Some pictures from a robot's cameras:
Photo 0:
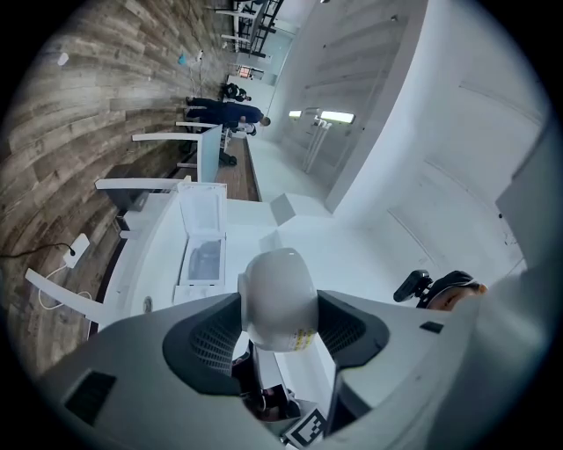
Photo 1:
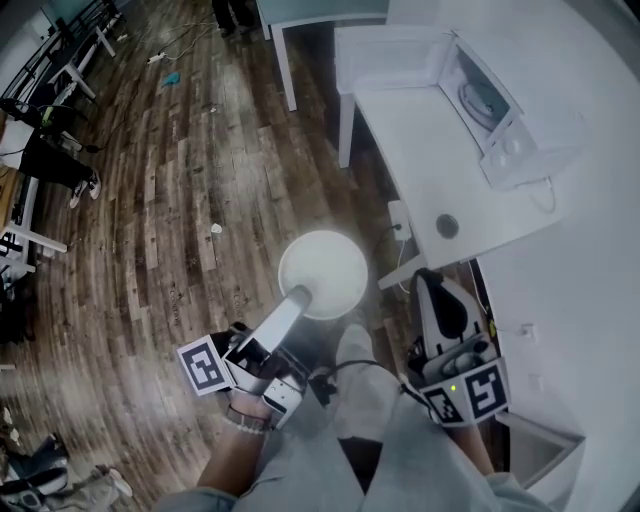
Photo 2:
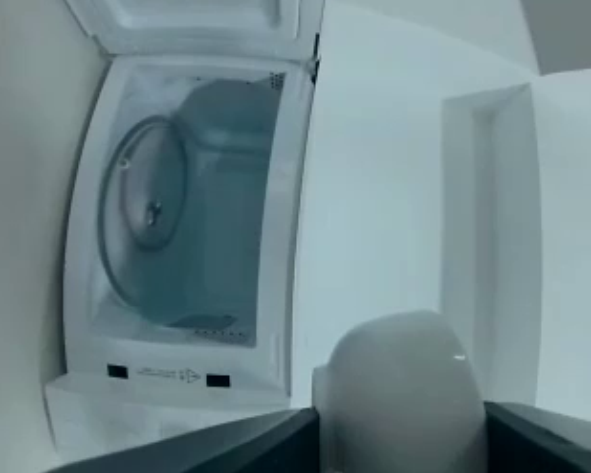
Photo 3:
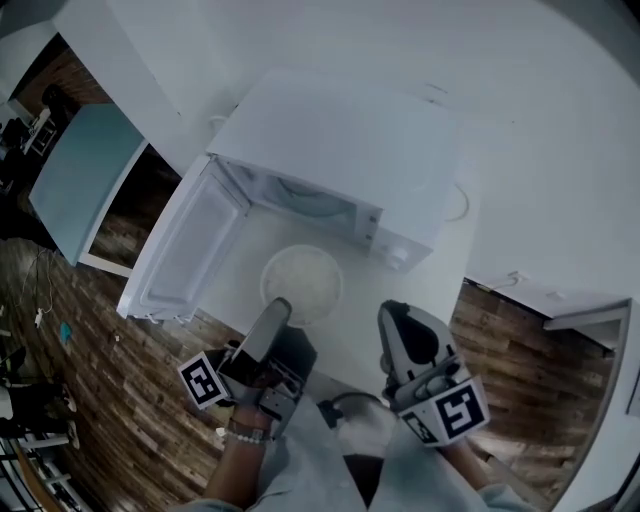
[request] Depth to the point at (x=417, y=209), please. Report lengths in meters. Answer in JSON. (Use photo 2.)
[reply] {"estimate_m": 0.57}
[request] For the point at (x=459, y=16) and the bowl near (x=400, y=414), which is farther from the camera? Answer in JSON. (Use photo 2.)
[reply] {"estimate": "point at (x=459, y=16)"}
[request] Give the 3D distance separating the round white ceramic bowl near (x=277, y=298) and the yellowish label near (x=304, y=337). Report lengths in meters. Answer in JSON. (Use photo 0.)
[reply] {"estimate_m": 0.04}
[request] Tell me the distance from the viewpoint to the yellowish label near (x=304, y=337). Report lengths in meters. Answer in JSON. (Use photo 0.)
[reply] {"estimate_m": 0.09}
